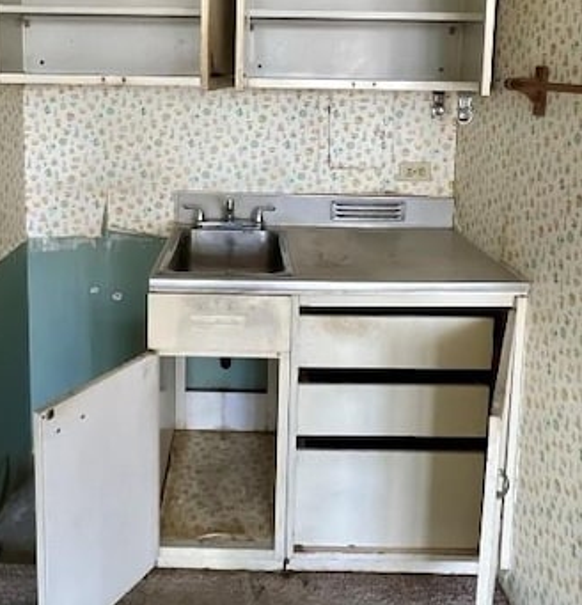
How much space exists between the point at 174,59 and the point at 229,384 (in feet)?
3.83

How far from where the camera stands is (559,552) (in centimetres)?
212

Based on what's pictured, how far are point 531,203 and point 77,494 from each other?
131 centimetres

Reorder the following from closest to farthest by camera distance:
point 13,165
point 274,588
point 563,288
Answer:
point 563,288 → point 274,588 → point 13,165

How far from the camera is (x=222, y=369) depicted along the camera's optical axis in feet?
11.2

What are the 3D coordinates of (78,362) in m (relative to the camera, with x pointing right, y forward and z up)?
(-0.76, 3.33, -0.22)

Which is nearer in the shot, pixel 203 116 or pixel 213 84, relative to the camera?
pixel 213 84

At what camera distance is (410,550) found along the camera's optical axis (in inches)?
105

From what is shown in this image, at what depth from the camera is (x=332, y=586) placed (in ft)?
8.49

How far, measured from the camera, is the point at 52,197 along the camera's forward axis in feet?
10.5

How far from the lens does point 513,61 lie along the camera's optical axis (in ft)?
8.43

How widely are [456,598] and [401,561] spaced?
0.59 feet

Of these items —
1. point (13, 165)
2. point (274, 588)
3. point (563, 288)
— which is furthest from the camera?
point (13, 165)

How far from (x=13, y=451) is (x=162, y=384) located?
2.09 feet

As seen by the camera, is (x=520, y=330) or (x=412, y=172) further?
(x=412, y=172)

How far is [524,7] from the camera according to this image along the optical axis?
8.08 feet

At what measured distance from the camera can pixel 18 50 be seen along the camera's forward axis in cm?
293

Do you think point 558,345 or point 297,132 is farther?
point 297,132

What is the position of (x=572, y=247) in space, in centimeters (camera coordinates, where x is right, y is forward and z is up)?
(61, 208, 12)

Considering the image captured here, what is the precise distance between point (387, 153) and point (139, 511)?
1494 mm

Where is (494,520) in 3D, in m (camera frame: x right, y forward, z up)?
(0.35, 1.65, -0.38)

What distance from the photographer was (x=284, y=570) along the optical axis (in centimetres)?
265

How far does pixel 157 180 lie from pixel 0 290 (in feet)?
2.16
